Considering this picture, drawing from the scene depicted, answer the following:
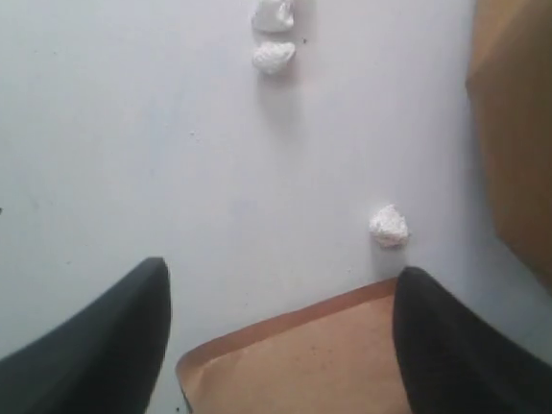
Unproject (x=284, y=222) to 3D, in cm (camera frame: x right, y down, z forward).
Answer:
(0.4, 0.7, 23.0)

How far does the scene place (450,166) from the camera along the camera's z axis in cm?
23.6

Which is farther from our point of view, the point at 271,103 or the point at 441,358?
the point at 271,103

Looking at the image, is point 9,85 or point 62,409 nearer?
point 62,409

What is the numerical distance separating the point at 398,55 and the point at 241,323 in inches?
5.97

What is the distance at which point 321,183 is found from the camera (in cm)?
23.1

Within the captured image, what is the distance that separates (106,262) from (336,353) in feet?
0.372

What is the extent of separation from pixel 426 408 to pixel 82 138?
19.2cm

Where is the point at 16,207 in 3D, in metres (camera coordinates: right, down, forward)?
(-0.117, 0.000, 0.219)

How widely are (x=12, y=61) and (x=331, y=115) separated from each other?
14.8cm

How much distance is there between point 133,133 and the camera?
221mm

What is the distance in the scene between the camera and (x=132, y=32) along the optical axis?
21.9 centimetres

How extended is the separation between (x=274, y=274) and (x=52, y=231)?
0.104 meters

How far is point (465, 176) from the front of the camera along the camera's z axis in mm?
237

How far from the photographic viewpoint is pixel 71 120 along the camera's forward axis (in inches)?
8.61

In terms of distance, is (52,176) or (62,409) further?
(52,176)

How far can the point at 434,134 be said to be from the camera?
23.5 centimetres

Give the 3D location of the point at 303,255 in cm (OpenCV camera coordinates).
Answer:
(1.4, 2.3, 23.1)

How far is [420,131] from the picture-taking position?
0.234 m

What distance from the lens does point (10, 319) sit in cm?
22.1

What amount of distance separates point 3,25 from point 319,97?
0.148 meters
